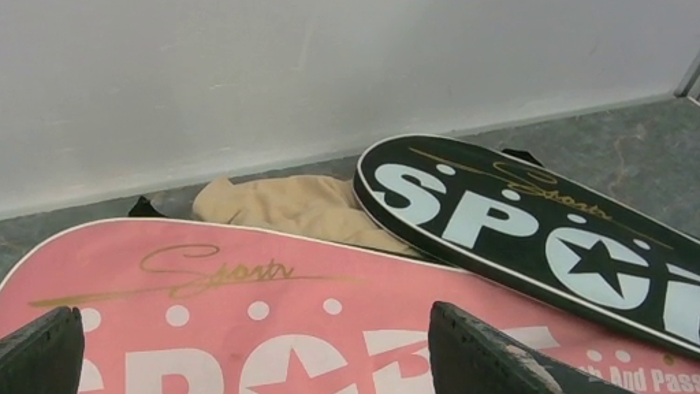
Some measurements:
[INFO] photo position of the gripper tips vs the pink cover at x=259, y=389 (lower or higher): higher
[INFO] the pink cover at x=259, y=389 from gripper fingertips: 31.6 cm
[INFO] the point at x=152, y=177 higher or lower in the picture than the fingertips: higher
